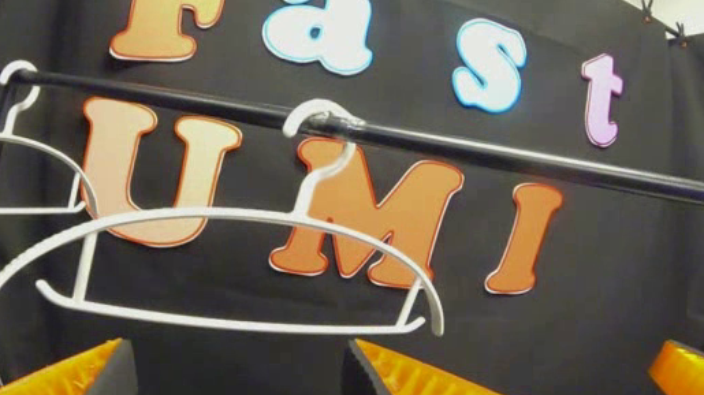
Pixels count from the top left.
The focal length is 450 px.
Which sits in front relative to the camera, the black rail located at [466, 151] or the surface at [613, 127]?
black rail located at [466, 151]
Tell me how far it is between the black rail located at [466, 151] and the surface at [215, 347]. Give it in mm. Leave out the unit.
759
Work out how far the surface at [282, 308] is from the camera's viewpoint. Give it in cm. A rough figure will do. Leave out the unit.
83
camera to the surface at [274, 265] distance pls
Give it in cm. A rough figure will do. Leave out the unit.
81
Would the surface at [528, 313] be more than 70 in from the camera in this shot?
No
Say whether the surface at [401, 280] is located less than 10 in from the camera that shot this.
No
